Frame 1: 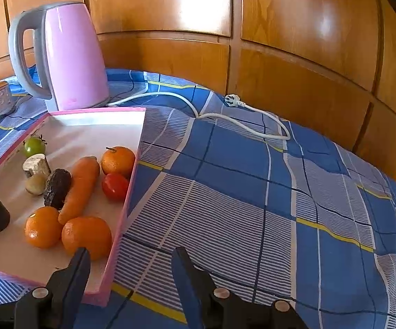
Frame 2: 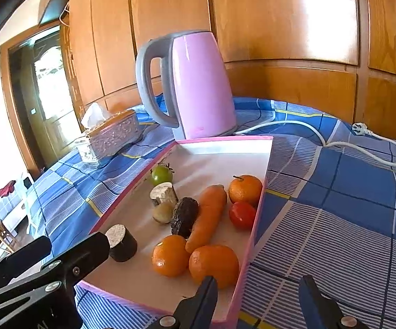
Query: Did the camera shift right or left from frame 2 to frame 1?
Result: Right
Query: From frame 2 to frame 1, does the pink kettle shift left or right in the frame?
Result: Left
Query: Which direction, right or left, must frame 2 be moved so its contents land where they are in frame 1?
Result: Left
